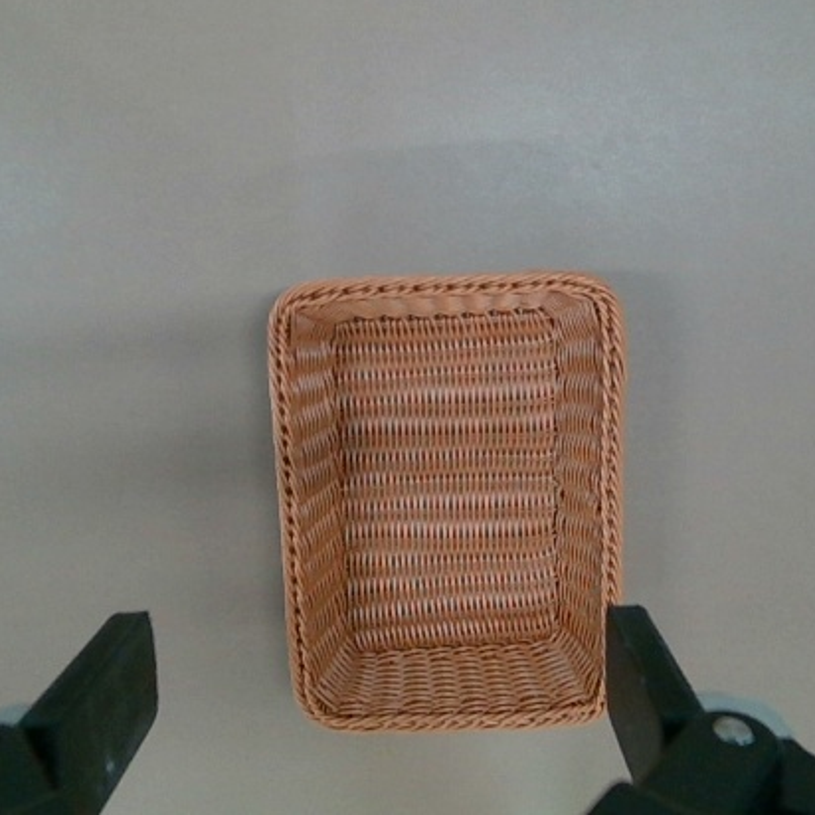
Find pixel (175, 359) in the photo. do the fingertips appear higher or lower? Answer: Lower
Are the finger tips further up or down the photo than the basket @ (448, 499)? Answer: Down
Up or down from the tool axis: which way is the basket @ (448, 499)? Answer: Down
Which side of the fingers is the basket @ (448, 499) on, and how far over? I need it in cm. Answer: Right by 2.7cm
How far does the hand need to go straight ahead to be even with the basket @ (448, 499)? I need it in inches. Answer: About 16.7in
